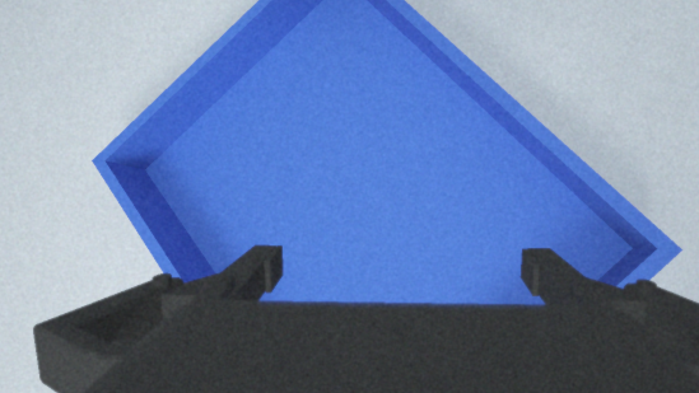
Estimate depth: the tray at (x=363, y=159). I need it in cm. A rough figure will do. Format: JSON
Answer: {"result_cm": 28}
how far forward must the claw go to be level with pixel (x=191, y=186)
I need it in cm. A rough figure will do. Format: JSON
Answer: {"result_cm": 16}
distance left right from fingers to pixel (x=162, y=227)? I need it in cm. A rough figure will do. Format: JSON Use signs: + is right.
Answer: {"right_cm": -16}
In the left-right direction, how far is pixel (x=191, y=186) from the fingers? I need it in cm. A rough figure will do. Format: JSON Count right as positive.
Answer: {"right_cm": -15}
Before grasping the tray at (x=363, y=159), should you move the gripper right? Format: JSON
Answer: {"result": false}
